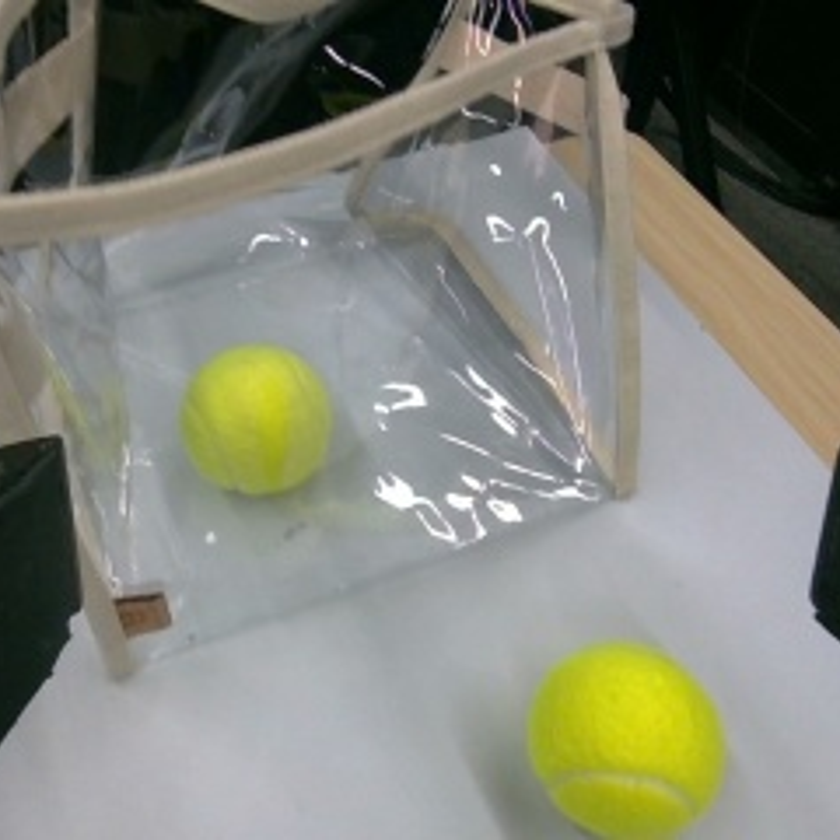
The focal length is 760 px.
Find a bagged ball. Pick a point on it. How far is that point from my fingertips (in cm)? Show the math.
Where the fingertips would meet: at (440, 463), depth ≈ 11.2 cm
Bagged ball: at (260, 418), depth ≈ 31.4 cm
Ahead = object depth − fingertip depth = 31.4 − 11.2 = 20.2 cm
Right of the fingertips ≈ -5.8 cm
Down from the fingertips ≈ -0.7 cm
Distance = √(ahead² + right² + down²) = √(20.2² + (-5.8)² + (-0.7)²) = 21.0 cm
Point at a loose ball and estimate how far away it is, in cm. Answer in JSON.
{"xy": [621, 736], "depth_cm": 24.6}
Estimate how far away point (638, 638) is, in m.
0.33
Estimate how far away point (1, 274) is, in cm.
17.3
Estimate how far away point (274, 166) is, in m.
0.17
